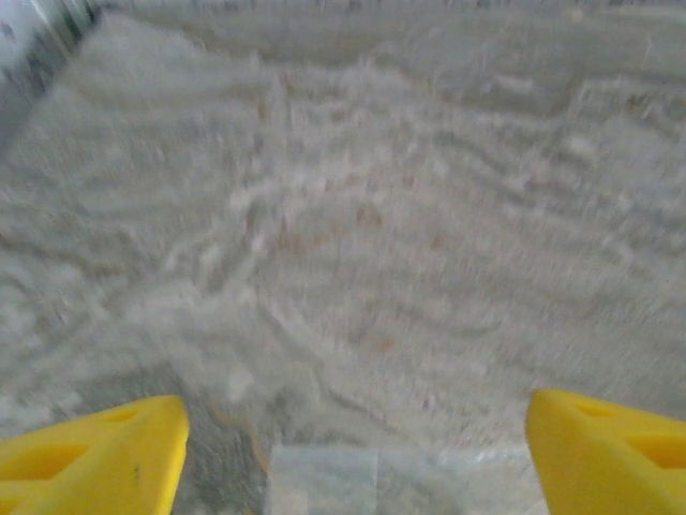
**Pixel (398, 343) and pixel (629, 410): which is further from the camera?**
Pixel (398, 343), it's more distant.

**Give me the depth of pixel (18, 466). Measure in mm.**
Maybe 67 millimeters.

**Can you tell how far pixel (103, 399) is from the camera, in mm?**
It's roughly 181 millimeters from the lens.

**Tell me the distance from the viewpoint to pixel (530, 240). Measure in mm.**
About 219 millimeters.

